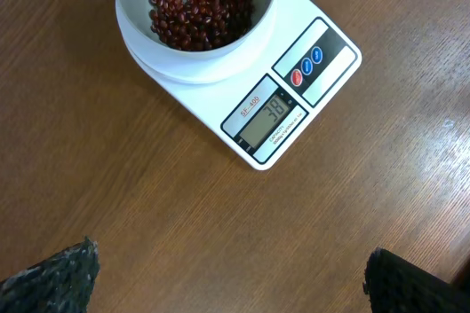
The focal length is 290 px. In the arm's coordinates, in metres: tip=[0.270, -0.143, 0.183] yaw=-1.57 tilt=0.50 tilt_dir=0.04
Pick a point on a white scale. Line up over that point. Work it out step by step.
White scale: at (257, 91)
Going straight down, the gripper lands at: (240, 202)
Gap right in the picture: about 0.015 m
Gap up in the picture: about 0.106 m
Picture right, in the arm's axes = (cos(yaw), sin(yaw)) = (cos(-1.57), sin(-1.57)) = (0.001, -1.000)
Picture up, in the arm's axes = (-sin(yaw), cos(yaw)) = (1.000, 0.001)
Move = gap right * picture right + gap up * picture up = 0.015 * (0.001, -1.000) + 0.106 * (1.000, 0.001) = (0.106, -0.015) m
Goal = tip + move = (0.270, -0.143) + (0.106, -0.015) = (0.376, -0.158) m
Length of the move = sqrt(0.106^2 + (-0.015)^2) = 0.107 m
Lined up to begin with (within 0.02 m)? 0.107 >= 0.02, so no
